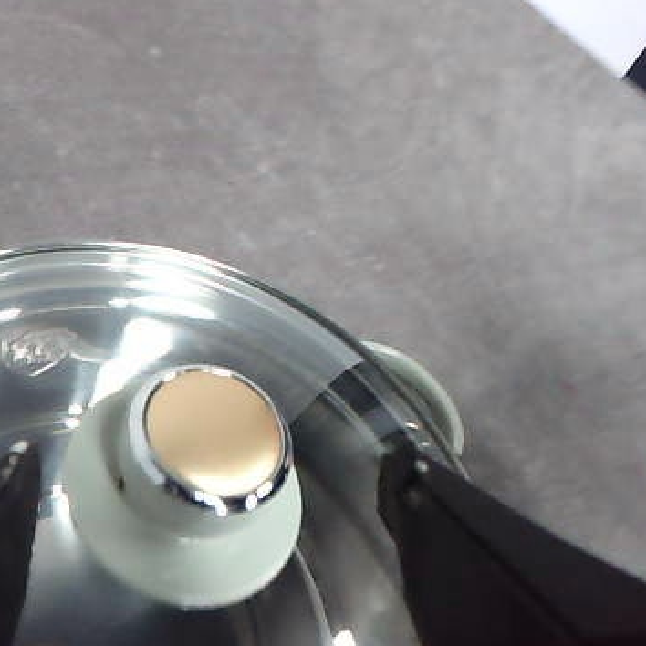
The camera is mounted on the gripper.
Is the robot's tool lined up with the lid at (212, 593), allowing 5 centimetres of error? Return a boolean.
False
How far must the end effector move forward until its tips are level with the lid at (212, 593) (centimeters)? Roughly is fine.
About 6 centimetres along the axis.
